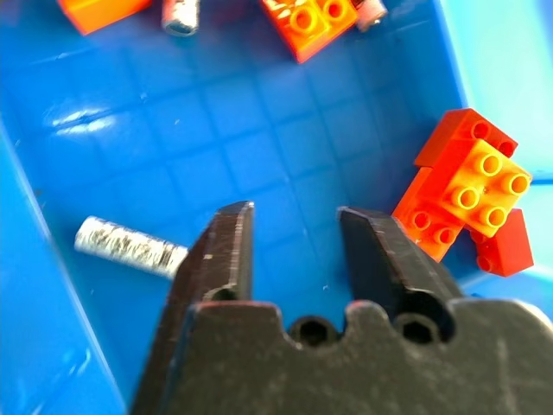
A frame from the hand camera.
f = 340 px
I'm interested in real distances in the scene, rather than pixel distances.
Operator: Estimate the distance that separates the point at (400, 127) and the point at (321, 45).
Robot: 0.060m
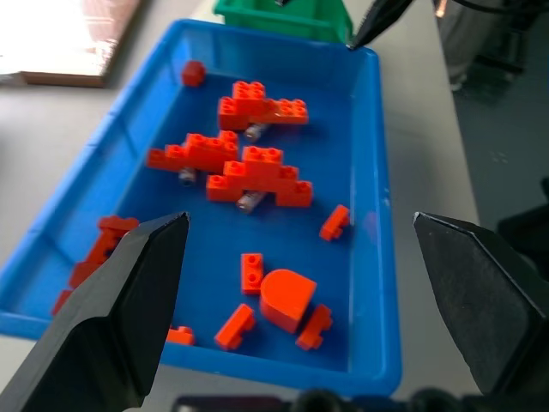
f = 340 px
Operator: Estimate the distance that separates the point at (443, 231) and the point at (132, 287).
Robot: 0.076m
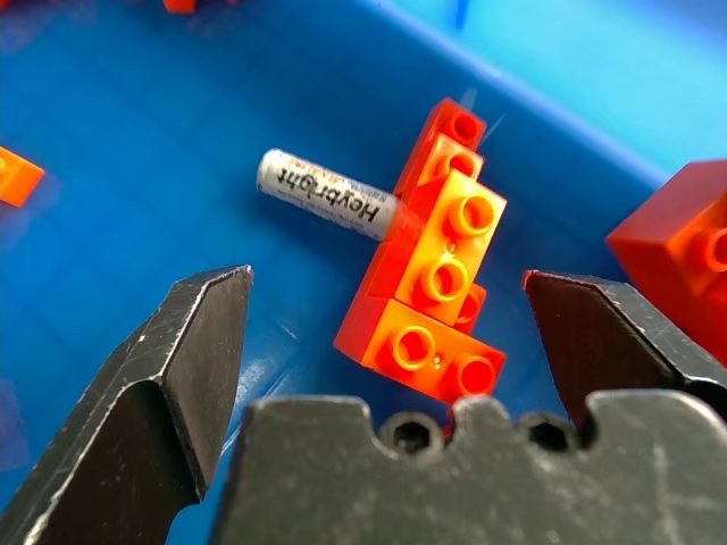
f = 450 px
Operator: Estimate the distance that separates the point at (629, 295) and the point at (435, 378).
Robot: 0.053m
